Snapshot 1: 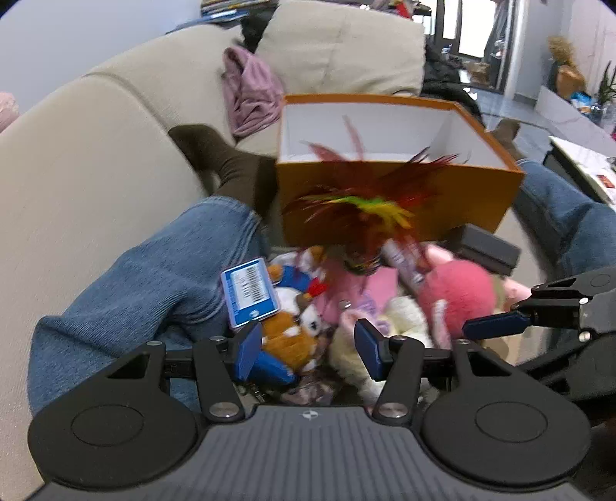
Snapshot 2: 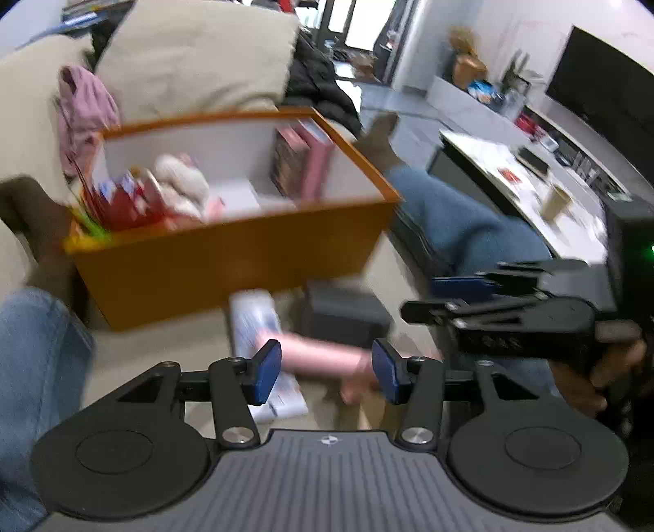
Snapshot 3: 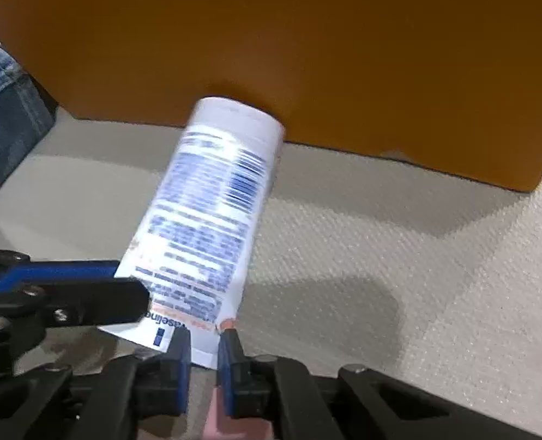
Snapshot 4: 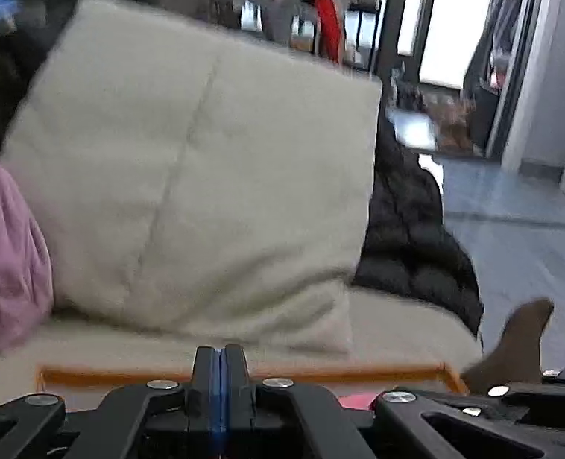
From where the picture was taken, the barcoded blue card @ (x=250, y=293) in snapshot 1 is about 8.8 inches away.
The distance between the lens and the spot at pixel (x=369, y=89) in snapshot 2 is 97.4 inches.
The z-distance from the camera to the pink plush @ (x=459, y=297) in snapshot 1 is 9.5 inches.
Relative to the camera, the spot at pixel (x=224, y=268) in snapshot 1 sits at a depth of 9.8 inches.
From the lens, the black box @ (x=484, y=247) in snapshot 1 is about 10.5 inches away.
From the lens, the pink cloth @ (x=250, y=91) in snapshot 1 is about 21.4 inches away.
